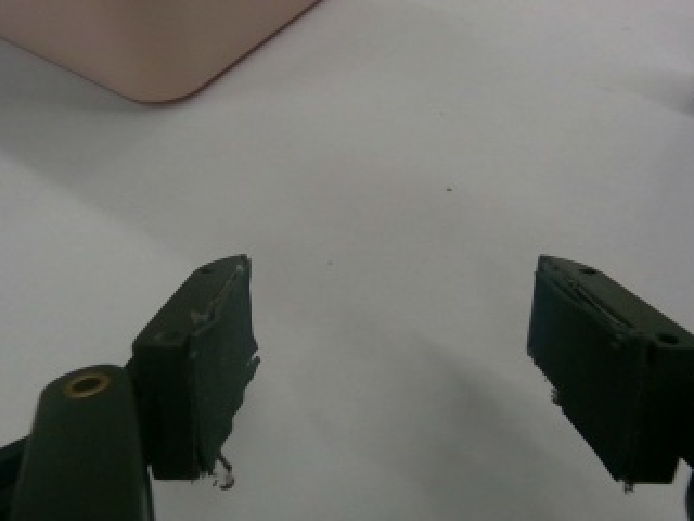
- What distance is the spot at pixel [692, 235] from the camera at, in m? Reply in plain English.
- In camera coordinates, the spot at pixel [692, 235] has a depth of 0.153 m.
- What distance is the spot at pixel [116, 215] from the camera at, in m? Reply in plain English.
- In camera coordinates, the spot at pixel [116, 215] has a depth of 0.149 m.
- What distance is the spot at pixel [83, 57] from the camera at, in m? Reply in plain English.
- In camera coordinates, the spot at pixel [83, 57] has a depth of 0.171 m.
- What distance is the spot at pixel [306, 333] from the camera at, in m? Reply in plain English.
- In camera coordinates, the spot at pixel [306, 333] has a depth of 0.129 m.
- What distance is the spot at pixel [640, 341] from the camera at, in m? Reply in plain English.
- In camera coordinates, the spot at pixel [640, 341] has a depth of 0.066 m.
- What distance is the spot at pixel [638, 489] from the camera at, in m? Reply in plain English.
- In camera coordinates, the spot at pixel [638, 489] has a depth of 0.107 m.
